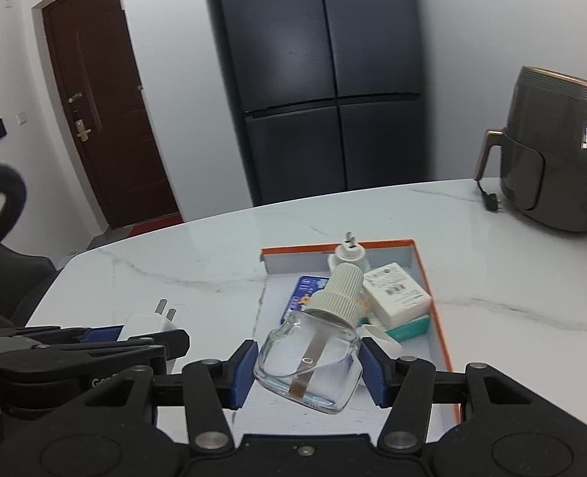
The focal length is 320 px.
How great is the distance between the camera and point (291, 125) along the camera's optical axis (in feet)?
4.42

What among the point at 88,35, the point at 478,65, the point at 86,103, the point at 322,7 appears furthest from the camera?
the point at 86,103

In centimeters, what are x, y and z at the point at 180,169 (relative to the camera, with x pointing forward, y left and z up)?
(137.8, 50.8, 31.5)

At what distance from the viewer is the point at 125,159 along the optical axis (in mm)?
2187

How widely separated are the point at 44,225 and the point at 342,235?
213.5 cm

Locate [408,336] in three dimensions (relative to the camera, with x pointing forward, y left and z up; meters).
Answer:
(0.353, -0.136, -0.115)

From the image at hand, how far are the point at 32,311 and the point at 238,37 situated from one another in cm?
140.6

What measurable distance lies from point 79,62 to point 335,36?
6.221 feet

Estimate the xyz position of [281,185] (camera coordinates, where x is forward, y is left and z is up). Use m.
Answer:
(1.496, 0.058, 0.245)

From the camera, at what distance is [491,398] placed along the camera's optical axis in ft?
0.23

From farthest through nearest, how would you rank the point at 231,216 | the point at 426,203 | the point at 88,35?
the point at 88,35 → the point at 231,216 → the point at 426,203

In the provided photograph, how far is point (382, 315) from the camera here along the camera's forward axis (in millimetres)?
341

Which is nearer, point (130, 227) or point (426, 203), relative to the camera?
point (426, 203)

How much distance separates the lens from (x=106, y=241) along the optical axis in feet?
7.50

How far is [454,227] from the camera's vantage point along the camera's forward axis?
1.776ft

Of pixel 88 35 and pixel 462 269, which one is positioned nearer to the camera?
pixel 462 269

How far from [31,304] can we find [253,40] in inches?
56.96

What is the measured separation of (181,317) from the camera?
18.23 inches

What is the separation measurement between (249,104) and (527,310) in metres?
1.25

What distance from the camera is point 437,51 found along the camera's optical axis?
111.8 centimetres

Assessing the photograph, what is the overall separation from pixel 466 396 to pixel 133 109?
2474mm

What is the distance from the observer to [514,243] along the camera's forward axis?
18.75 inches
